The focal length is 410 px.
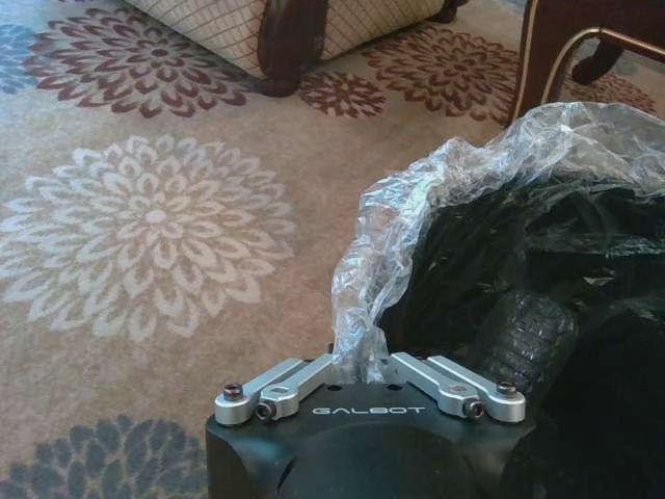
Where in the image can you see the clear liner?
(436, 198)

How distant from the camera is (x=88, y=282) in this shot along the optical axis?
0.572 m

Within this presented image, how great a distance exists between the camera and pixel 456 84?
1.126 metres

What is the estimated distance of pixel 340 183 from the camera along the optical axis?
0.788 m

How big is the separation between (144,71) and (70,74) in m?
0.153

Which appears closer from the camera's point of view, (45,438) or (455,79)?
(45,438)

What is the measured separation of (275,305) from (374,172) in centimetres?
37.1

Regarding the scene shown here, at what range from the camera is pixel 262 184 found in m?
0.756

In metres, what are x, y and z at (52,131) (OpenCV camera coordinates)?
(-0.534, -0.236, 0.761)

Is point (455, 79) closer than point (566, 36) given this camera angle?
No

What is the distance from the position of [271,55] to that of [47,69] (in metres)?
0.504

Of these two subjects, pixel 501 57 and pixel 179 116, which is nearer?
pixel 179 116

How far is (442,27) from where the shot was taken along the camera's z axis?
138.9 centimetres

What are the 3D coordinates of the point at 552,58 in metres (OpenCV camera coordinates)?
(0.355, -0.326, 0.668)

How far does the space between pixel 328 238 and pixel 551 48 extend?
47.7 cm

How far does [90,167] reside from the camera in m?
0.716

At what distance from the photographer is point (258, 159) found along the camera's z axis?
2.619 feet

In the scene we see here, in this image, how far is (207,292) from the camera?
0.592 metres
